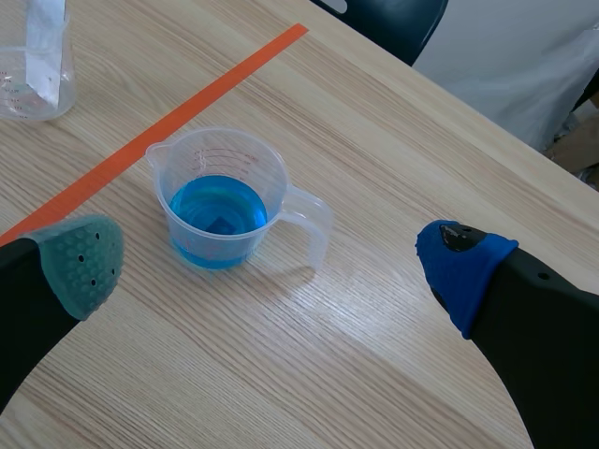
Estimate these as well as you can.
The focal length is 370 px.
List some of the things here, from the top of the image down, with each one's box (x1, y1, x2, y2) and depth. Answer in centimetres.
- clear plastic measuring cup: [0, 0, 76, 120]; 31.9 cm
- dark green chair: [312, 0, 447, 65]; 60.7 cm
- white paper strip: [25, 0, 66, 107]; 29.3 cm
- orange tape strip: [0, 24, 308, 246]; 30.1 cm
- cardboard box: [546, 114, 599, 173]; 142.3 cm
- clear plastic measuring cup: [146, 128, 333, 269]; 28.2 cm

